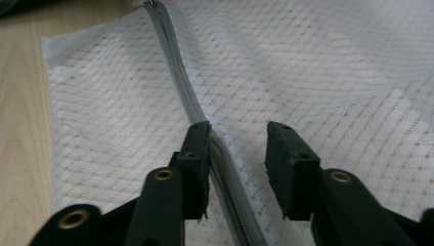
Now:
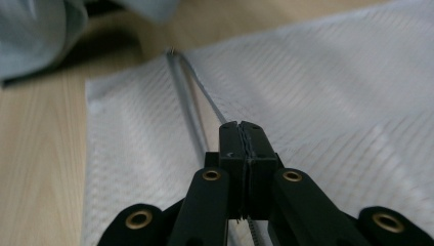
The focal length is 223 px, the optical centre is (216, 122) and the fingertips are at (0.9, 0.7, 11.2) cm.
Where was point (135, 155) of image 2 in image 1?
[115, 129]
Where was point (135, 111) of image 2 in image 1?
[111, 75]
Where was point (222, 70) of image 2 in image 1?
[212, 24]
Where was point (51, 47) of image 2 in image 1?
out of view
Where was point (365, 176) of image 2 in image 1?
[384, 151]
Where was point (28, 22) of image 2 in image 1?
out of view
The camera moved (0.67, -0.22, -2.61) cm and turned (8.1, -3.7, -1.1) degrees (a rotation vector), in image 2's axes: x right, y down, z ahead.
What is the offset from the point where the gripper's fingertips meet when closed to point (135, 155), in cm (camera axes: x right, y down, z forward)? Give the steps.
Match in image 1: (115, 129)
Lens distortion: small
With the camera's turn undone = (115, 129) rotated by (-8.1, 3.7, 1.1) degrees = (130, 159)
Disparity in x = 130 - 135 = -5 px, too small to triangulate
Depth by eye ≈ 15.6 cm
Right of the camera = (x - centre x) × depth / focal length = (135 - 216) × 15.6 / 223 = -5.7 cm
Down from the camera = (y - centre y) × depth / focal length = (155 - 122) × 15.6 / 223 = 2.3 cm
Offset = (right, down, depth) - fingertips = (-5.7, 2.3, 15.6) - (0.9, 0.7, 11.2) = (-6.6, 1.6, 4.4) cm
Between the fingers? no
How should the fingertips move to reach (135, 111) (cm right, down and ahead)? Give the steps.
Match in image 1: (111, 75)
Lens distortion: small
With the camera's turn undone = (111, 75) rotated by (-8.1, 3.7, 1.1) degrees = (131, 106)
Disparity in y = 106 - 111 = -5 px, too small to triangulate
Depth by eye ≈ 17.9 cm
Right of the camera = (x - centre x) × depth / focal length = (135 - 216) × 17.9 / 223 = -6.5 cm
Down from the camera = (y - centre y) × depth / focal length = (111 - 122) × 17.9 / 223 = -0.9 cm
Offset = (right, down, depth) - fingertips = (-6.5, -0.9, 17.9) - (0.9, 0.7, 11.2) = (-7.4, -1.6, 6.7) cm
Between the fingers? no
